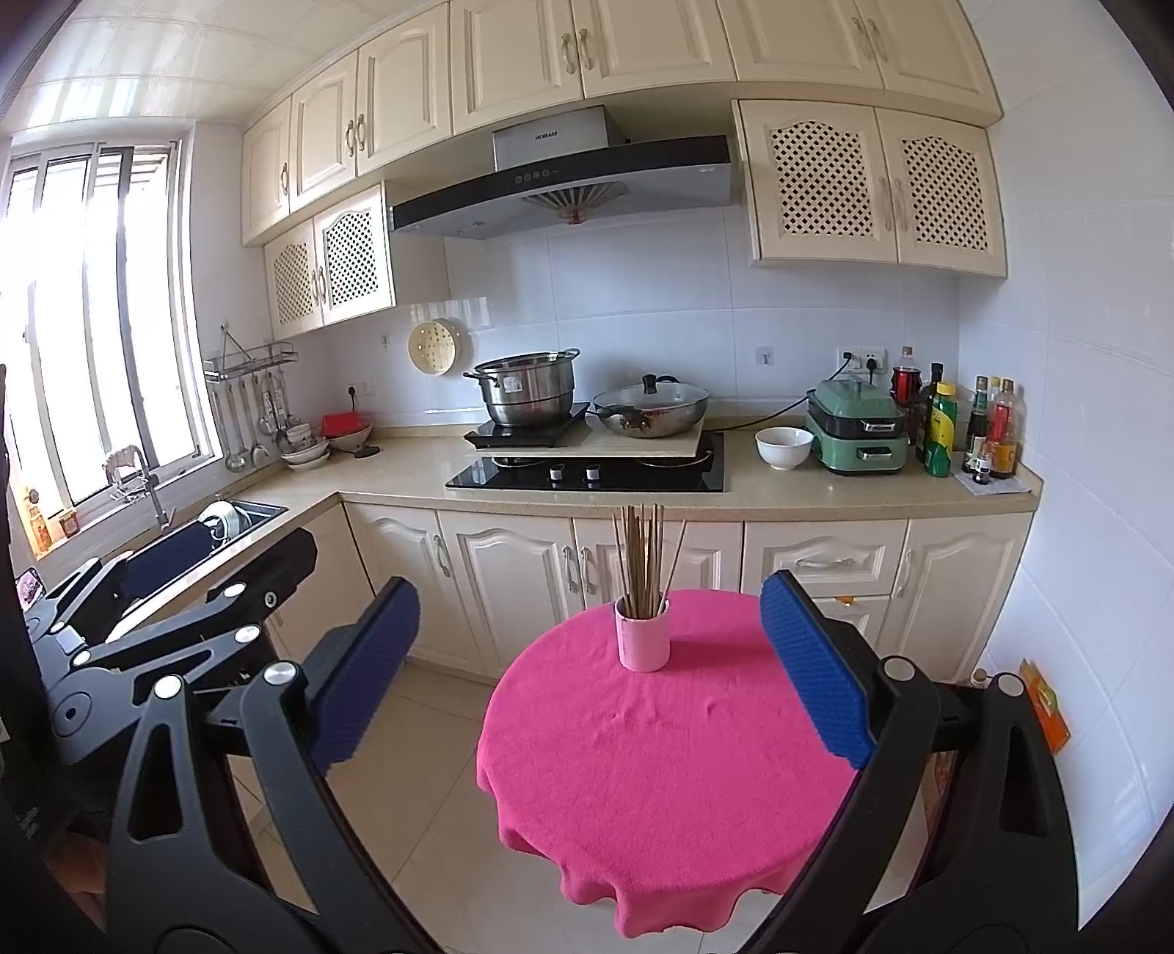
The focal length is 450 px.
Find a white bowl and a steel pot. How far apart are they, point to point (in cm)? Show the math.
White bowl: at (784, 448), depth ≈ 105.2 cm
Steel pot: at (646, 409), depth ≈ 111.8 cm
Gap across the image ≈ 35.7 cm
Depth gap = 111.8 - 105.2 = 6.6 cm
Distance = sqrt(gap across the image^2 + depth gap^2) = sqrt(35.7^2 + 6.6^2) = 36.3 cm
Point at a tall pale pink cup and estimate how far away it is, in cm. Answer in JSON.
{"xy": [642, 637], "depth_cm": 62.2}
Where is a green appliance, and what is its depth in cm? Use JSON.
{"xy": [853, 419], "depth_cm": 94.9}
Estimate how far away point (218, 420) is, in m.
1.299
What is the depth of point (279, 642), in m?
1.010
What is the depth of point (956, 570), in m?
0.844
